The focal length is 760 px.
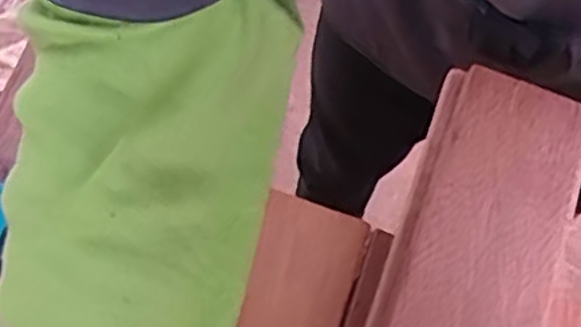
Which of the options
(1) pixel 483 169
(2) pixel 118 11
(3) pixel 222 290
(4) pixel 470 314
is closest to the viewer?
(2) pixel 118 11

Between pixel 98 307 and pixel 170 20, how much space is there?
0.088 m

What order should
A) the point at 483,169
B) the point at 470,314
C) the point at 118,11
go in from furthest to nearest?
the point at 483,169 > the point at 470,314 > the point at 118,11

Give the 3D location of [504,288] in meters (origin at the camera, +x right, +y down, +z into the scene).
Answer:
(0.093, 0.055, 0.338)

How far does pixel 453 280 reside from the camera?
0.336 meters

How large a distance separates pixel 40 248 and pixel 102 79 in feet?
0.183

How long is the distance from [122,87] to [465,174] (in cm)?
18.7

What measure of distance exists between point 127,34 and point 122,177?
0.141 feet

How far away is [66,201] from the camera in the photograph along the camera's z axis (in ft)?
0.731

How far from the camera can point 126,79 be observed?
0.763ft

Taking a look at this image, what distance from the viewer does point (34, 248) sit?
22.6cm

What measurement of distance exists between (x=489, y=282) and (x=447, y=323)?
0.028 m

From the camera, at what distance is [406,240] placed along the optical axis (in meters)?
0.352

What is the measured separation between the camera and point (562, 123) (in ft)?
1.256

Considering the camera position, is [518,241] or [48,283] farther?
[518,241]

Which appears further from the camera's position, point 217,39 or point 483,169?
point 483,169

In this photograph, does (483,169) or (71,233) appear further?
(483,169)

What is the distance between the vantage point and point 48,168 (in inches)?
9.22

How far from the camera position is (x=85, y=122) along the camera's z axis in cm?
23.6

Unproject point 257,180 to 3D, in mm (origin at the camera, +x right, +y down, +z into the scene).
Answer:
(-12, 6, 266)

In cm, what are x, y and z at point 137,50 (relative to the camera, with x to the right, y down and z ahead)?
(-4.7, -3.4, 22.7)

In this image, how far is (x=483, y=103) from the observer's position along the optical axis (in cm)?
38.1

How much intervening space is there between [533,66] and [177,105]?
286 mm
